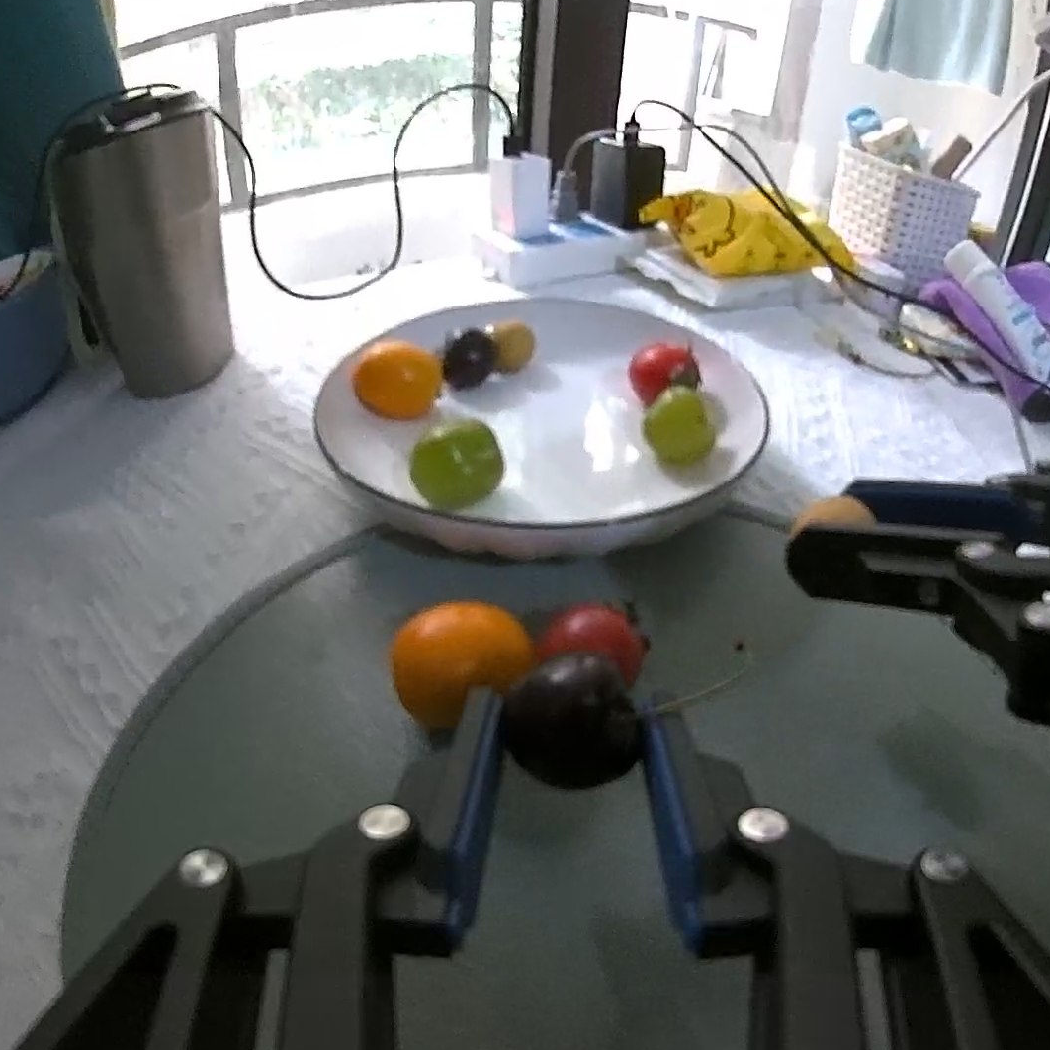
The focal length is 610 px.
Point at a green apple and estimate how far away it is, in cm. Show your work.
Location: (454, 464)
Endpoints: (413, 480), (500, 447)
Span in the image = sqrt((500 - 413)^2 + (480 - 447)^2) = 93 px
Physical span ≈ 3.1 cm
Distance from the camera = focal length * physical span / span in the image = 610 * 3.1 / 93 = 20.3 cm
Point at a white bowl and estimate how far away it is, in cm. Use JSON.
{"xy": [585, 486], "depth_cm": 22.3}
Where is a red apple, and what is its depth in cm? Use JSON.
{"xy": [662, 366], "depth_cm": 24.5}
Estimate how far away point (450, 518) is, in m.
0.17
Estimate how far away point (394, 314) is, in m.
0.34
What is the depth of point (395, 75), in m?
1.23
